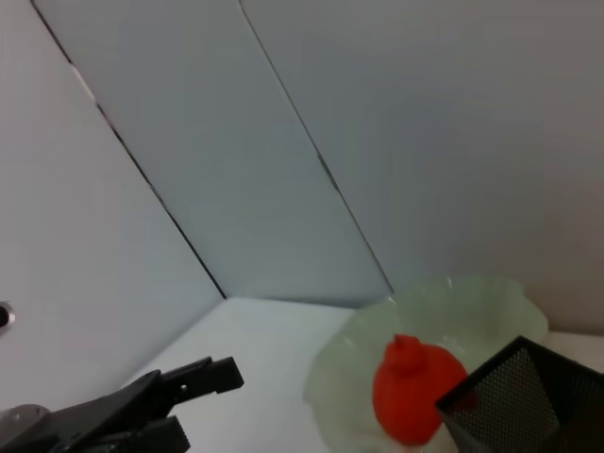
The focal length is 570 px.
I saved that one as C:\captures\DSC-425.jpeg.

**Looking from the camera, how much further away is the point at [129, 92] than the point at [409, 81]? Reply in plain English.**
Roughly 32.1 cm.

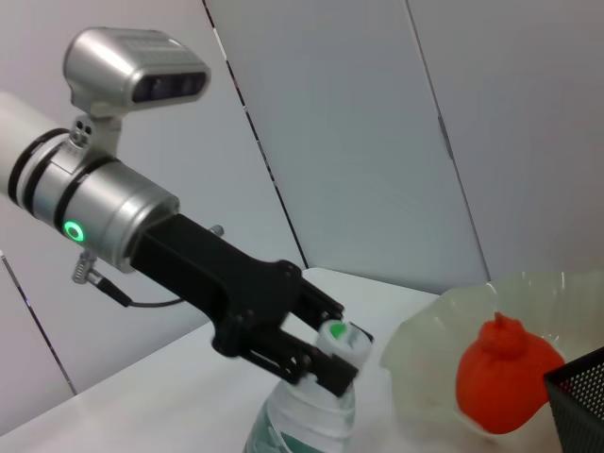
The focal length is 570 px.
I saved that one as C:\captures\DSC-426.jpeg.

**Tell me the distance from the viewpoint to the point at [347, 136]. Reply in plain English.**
Roughly 72.2 cm from the viewpoint.

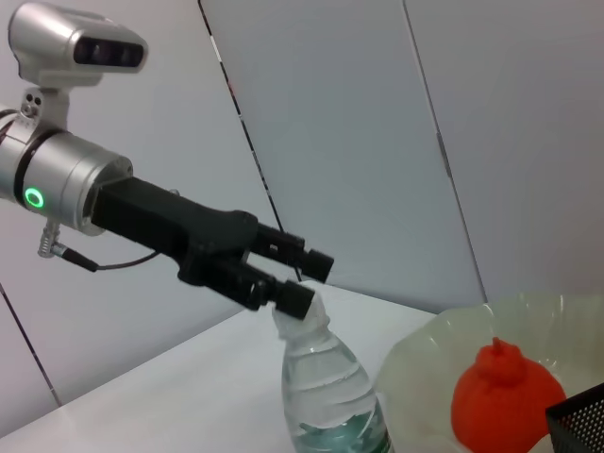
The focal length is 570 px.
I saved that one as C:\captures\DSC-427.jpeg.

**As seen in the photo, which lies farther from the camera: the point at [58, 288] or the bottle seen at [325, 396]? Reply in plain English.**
the point at [58, 288]

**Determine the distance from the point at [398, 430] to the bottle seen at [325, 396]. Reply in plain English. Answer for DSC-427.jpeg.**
~10.8 cm

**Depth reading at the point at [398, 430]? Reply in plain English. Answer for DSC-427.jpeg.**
It's roughly 41.7 cm from the lens.

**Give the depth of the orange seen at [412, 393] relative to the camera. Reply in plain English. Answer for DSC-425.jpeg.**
That's 45.4 cm.

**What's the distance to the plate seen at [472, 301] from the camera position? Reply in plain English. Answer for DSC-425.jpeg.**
The plate seen at [472, 301] sits about 54.8 cm away.

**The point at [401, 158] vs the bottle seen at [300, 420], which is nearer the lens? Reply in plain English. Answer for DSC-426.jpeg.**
Should be the bottle seen at [300, 420].

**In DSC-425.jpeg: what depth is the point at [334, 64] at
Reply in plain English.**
That's 52.5 cm.

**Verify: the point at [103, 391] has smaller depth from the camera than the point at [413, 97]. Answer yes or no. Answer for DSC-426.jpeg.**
No

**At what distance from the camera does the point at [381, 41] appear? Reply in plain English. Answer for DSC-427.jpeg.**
58.0 cm from the camera.

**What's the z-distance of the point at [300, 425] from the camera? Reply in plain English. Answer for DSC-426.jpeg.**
Approximately 35.9 cm.

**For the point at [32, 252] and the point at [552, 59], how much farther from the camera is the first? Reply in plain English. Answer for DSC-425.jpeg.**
44.0 cm more distance.

